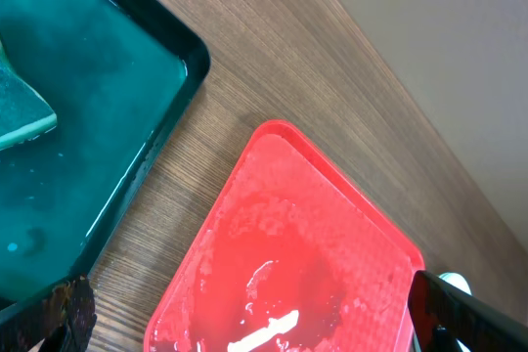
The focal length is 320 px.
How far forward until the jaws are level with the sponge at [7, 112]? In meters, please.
0.144
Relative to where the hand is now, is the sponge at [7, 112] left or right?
left
